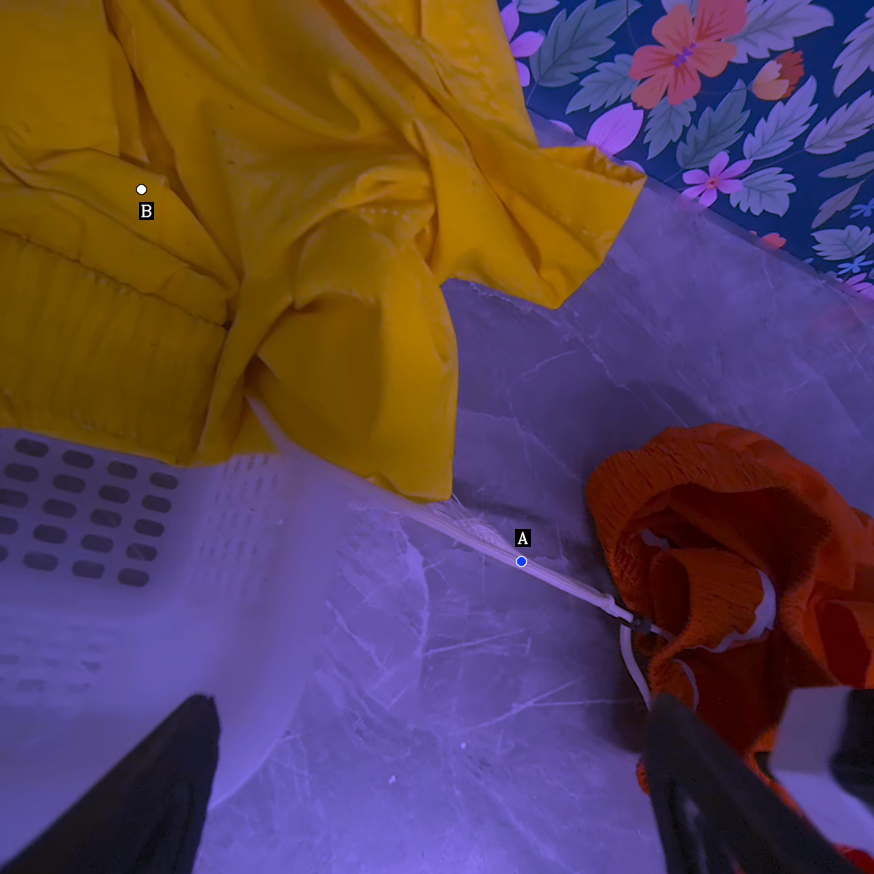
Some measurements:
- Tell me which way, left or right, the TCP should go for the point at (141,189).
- left
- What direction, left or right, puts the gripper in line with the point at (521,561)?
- right
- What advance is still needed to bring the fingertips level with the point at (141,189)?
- ~130 mm
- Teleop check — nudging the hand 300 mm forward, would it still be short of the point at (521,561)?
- no
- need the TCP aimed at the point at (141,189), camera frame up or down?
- up
